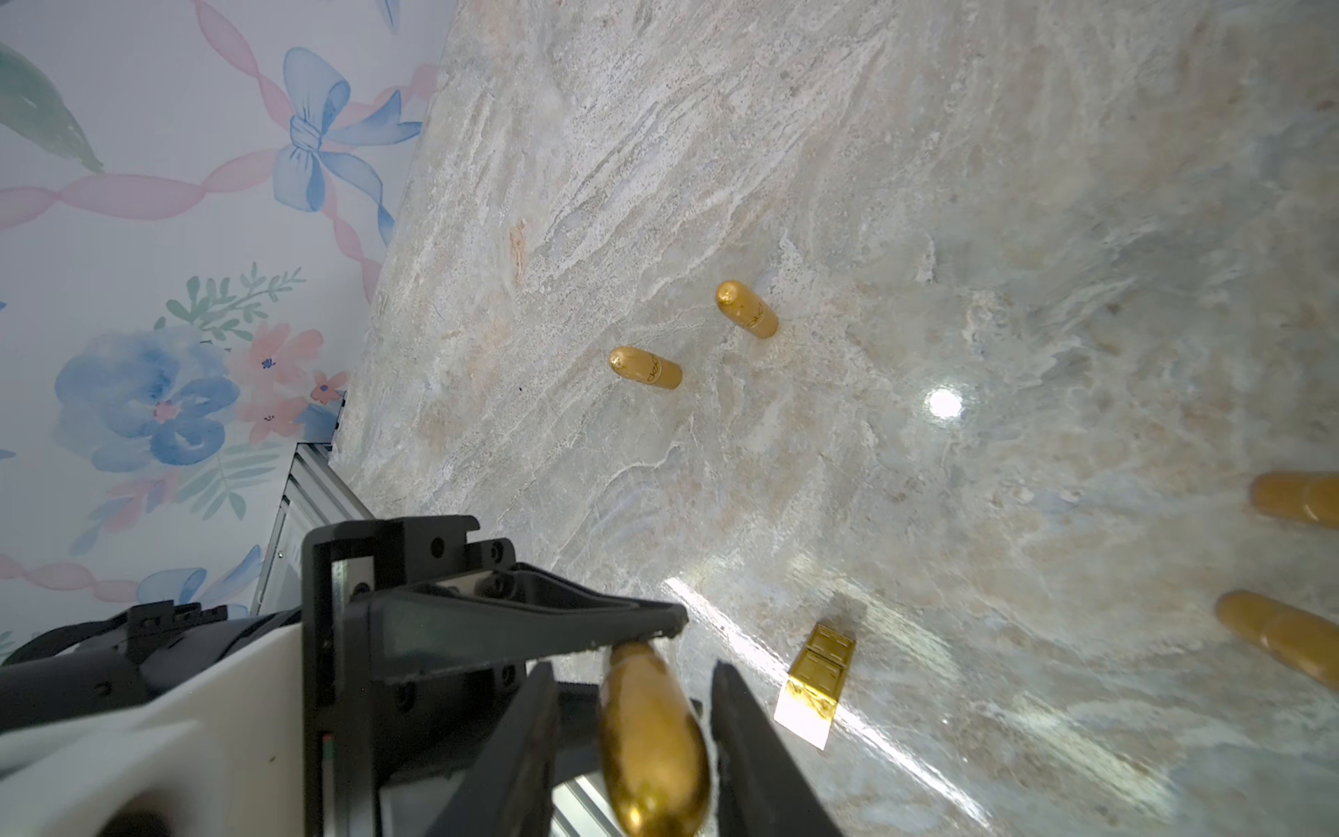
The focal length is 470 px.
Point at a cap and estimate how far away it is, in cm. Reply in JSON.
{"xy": [653, 740], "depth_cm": 8.3}
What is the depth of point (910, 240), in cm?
26.4
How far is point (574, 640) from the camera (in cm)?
11.7
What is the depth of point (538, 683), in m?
0.086
